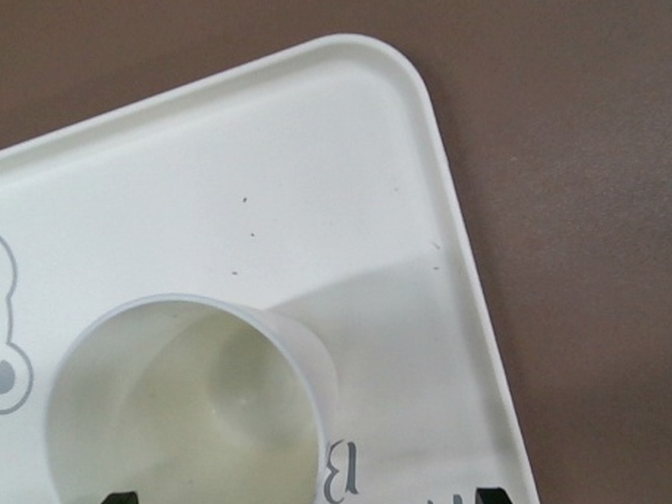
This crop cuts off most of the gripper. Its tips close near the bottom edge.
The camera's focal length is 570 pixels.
Own-frame vertical fingertip shift toward the tray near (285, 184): Up.
up/down move to align with the cup (tool frame): Up: 1.4 cm.
L/R of the tray w.r.t. gripper: Left.
lateral move to align with the cup: Left: 4.6 cm.
fingers to the tray forward along the tool axis: 7.0 cm.
the cup distance from lens: 21.2 cm.
